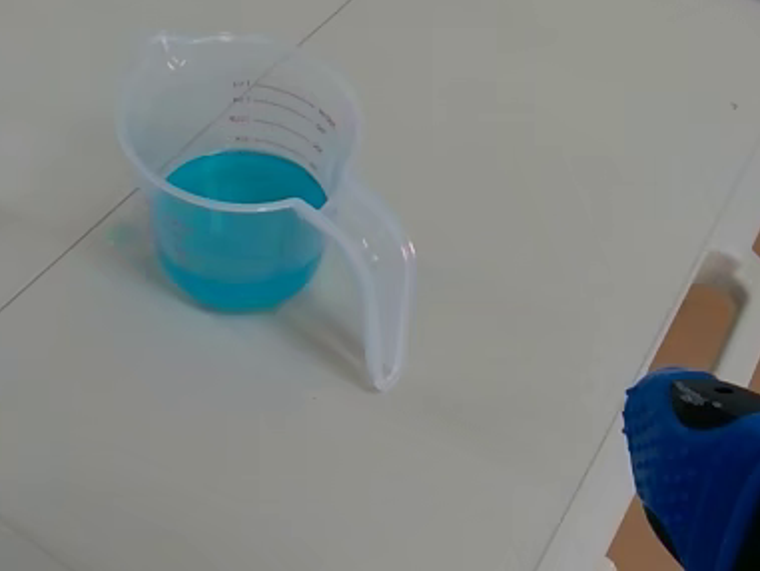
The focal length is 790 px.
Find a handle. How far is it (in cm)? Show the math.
Position in the image: (739, 274)
Edges: (732, 253), (753, 375)
Size in pixels = √((753 − 732)² + (375 − 253)²) = 124 px
Physical size ≈ 6.7 cm
Depth = focal length × physical size / size in pixels = 790 × 6.7 / 124 = 42.7 cm
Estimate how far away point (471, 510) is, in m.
0.32
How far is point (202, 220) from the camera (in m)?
0.30
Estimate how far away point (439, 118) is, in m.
0.43
